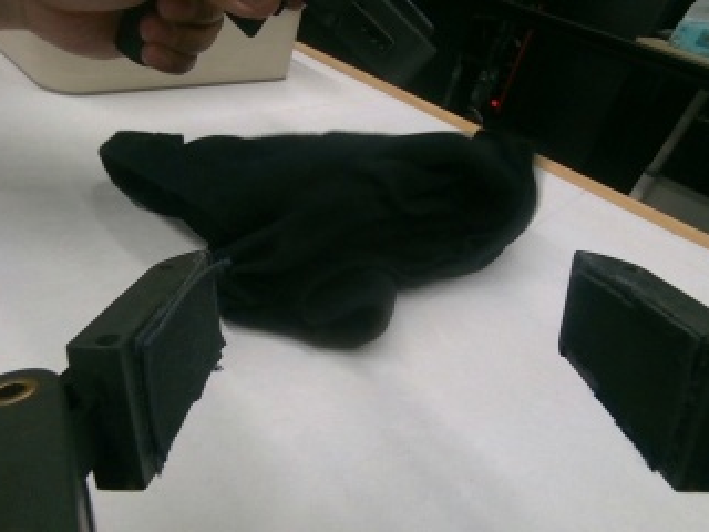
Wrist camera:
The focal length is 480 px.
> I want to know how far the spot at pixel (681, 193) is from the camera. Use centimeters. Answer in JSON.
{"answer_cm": 146.8}
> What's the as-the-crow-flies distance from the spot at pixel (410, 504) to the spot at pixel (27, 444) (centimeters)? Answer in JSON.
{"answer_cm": 14.0}
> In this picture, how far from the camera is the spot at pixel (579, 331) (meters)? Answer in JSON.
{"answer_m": 0.097}
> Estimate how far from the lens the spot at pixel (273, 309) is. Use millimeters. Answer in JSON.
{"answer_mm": 211}
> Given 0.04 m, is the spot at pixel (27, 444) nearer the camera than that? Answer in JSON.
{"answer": false}
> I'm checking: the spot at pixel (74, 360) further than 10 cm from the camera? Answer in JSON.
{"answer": false}
